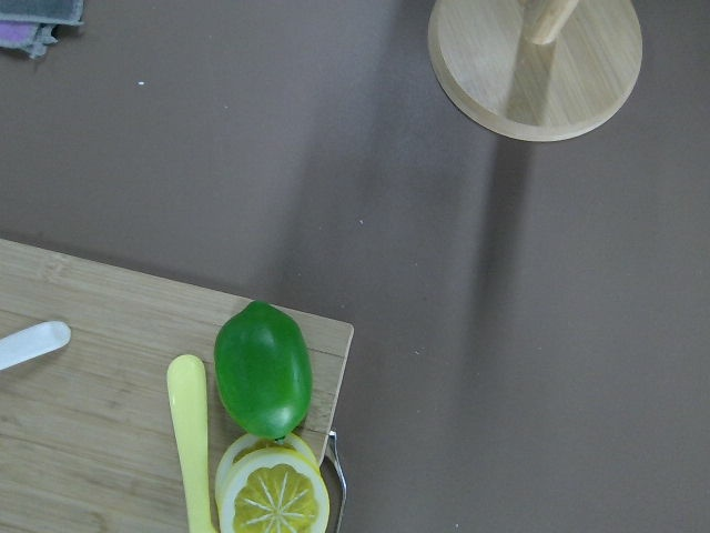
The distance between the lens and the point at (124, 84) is 14.1 in.
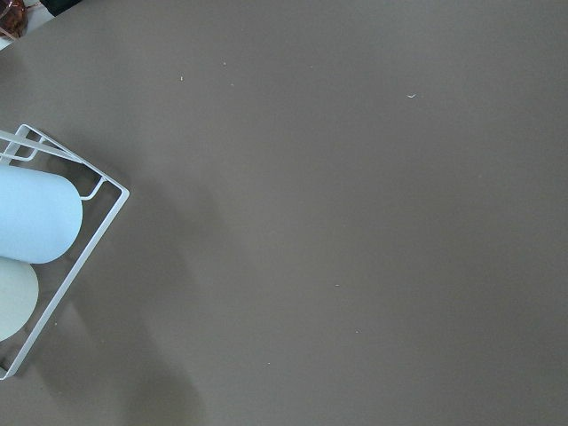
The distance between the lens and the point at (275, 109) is 16.4 in.
